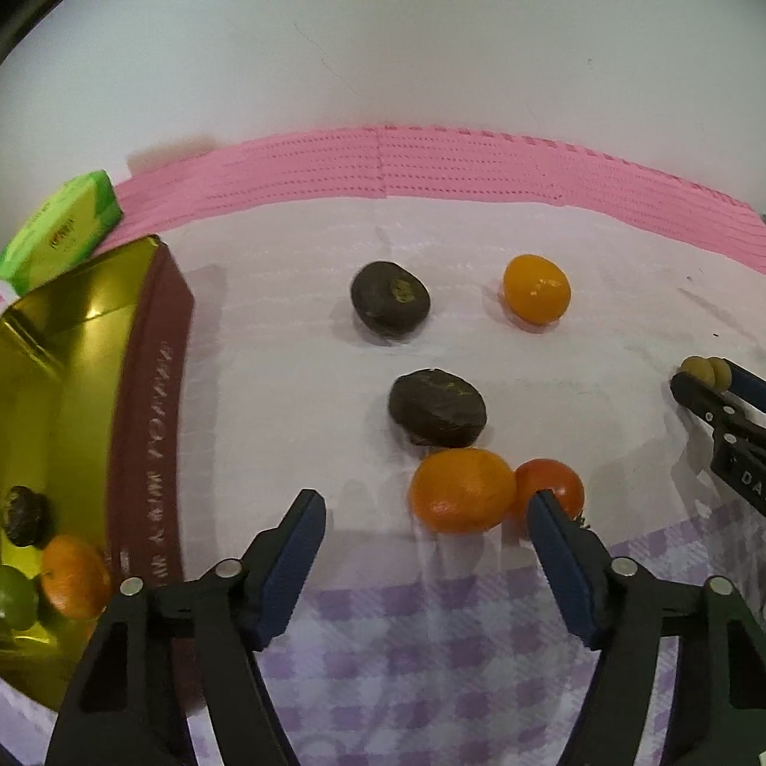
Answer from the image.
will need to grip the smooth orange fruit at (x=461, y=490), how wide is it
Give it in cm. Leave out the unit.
4
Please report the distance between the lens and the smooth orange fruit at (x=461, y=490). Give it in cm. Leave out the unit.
12
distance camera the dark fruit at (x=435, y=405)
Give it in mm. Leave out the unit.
137
